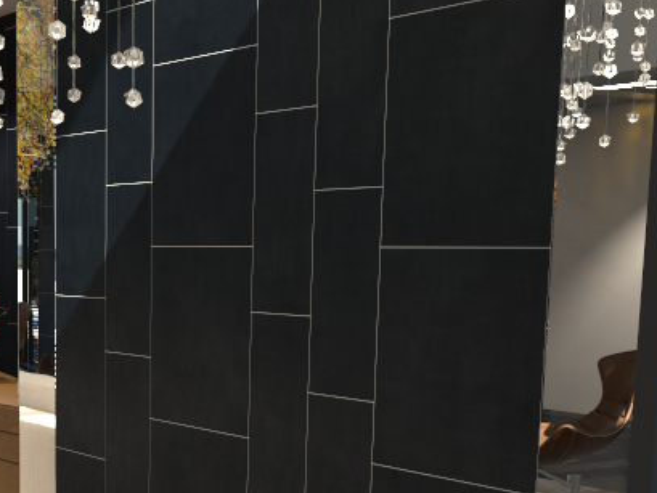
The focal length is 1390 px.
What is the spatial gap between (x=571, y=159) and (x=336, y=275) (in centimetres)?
82

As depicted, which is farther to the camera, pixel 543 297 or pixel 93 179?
pixel 93 179

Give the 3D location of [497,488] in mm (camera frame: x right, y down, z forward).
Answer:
(398, 570, 3294)

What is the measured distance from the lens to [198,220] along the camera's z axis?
4.29 metres

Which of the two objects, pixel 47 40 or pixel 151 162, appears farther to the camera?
pixel 47 40

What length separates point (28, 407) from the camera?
5.18 meters

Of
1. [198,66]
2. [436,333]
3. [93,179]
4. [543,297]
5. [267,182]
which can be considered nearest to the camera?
[543,297]

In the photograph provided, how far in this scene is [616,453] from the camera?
9.95 ft

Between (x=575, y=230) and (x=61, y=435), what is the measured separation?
8.07 feet

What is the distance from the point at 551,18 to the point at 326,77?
2.52ft

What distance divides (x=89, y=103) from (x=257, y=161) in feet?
3.31

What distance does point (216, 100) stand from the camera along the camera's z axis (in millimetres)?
4231

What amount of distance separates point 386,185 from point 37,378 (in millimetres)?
2029

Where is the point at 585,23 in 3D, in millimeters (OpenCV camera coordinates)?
(530, -453, 3160)

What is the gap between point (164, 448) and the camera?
442cm

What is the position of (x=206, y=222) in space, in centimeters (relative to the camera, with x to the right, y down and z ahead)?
(-37, -7, 426)

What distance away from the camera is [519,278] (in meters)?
3.27

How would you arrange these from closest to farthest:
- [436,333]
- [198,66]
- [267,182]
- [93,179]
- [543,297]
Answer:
[543,297], [436,333], [267,182], [198,66], [93,179]

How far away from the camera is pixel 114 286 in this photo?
4681 millimetres

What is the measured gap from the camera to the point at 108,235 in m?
4.71

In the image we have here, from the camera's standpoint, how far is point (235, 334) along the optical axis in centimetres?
413

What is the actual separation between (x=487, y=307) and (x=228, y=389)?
108 cm
